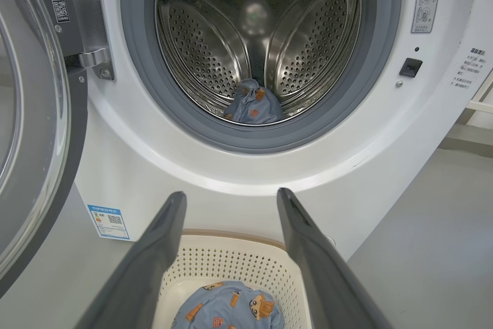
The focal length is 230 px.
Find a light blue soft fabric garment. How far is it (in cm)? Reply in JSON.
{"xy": [227, 306], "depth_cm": 43.1}
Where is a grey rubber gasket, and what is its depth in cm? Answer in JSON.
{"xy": [283, 136], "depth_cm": 38.9}
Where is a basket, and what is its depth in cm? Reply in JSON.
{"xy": [216, 259], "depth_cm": 48.0}
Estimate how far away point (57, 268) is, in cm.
49.8
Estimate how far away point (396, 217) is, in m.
0.761
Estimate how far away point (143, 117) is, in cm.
36.7
